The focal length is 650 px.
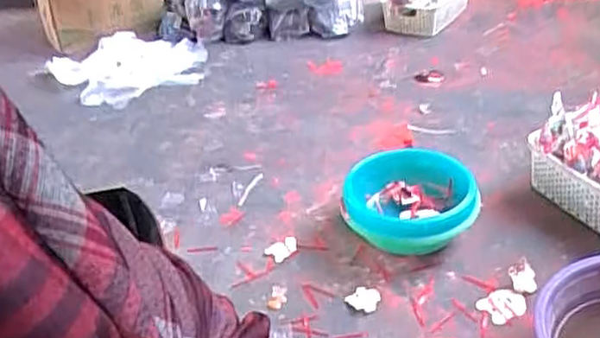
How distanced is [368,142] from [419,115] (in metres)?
0.142

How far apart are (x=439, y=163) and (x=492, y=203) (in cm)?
12.2

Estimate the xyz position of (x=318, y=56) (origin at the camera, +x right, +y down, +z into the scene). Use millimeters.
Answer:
(55, -340, 1985)

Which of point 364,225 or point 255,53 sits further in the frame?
point 255,53

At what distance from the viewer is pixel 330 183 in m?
1.343

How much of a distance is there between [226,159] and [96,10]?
3.754ft

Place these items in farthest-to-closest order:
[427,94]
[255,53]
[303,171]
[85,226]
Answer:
[255,53]
[427,94]
[303,171]
[85,226]

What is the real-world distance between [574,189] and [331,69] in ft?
2.881

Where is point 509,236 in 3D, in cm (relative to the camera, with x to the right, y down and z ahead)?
(37.7, 12.1, 116.0)

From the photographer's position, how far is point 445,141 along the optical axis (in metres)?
1.442

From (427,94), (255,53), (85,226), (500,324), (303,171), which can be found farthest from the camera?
(255,53)

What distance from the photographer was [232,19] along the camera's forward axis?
2.156 m

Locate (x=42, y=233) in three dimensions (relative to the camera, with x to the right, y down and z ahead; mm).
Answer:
(-71, 18, 180)

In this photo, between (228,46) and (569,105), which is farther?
(228,46)

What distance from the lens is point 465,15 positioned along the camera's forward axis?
6.176 feet

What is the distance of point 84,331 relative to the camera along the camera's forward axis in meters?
0.168

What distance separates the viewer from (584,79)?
59.95 inches

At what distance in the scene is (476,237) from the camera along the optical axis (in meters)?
1.174

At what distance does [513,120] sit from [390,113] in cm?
27.9

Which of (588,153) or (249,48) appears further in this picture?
(249,48)

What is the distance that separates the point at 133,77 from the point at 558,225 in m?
1.485

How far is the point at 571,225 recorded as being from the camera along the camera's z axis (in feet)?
3.785

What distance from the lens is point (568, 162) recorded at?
1.121 m
